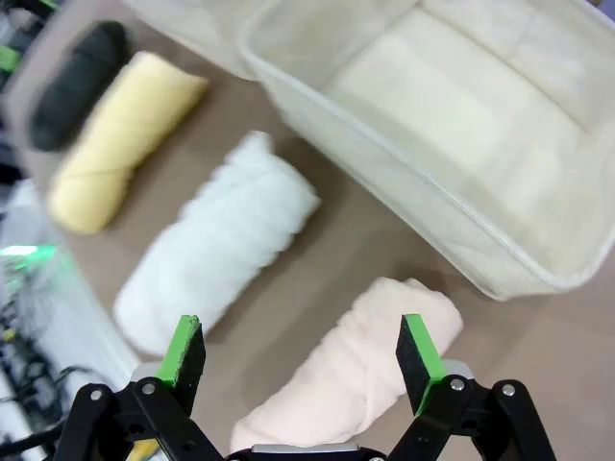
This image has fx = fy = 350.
| point [449, 255] z-depth | 27.4 cm. |
| range to point [418, 352] | 11.6 cm. |
| farther from lens, point [359, 251] or point [512, 390] | Point [359, 251]. |
| point [328, 419] distance from viewpoint | 22.4 cm. |
| point [233, 202] depth from viewpoint | 26.3 cm. |
